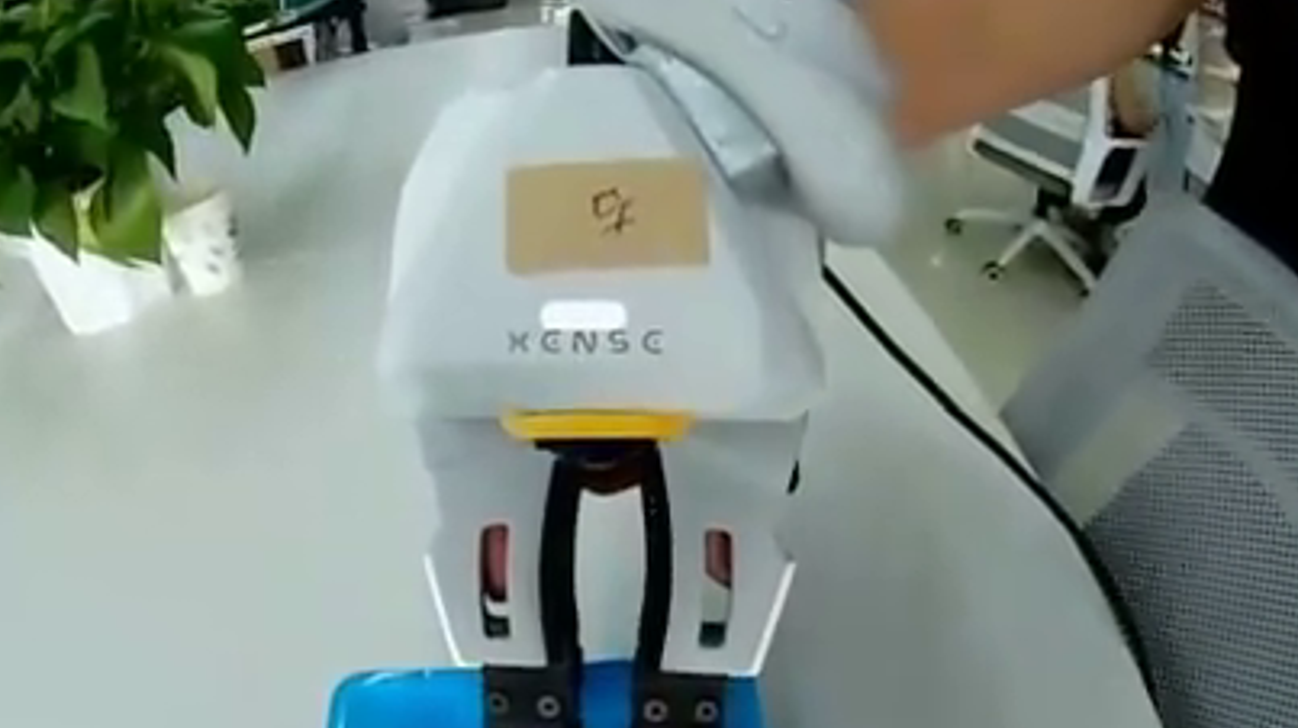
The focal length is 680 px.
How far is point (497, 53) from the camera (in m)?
1.100
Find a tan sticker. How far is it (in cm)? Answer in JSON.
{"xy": [597, 217], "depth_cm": 8.1}
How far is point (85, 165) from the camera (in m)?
0.350
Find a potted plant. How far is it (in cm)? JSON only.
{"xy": [46, 153], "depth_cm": 32.2}
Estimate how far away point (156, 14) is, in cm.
32.1
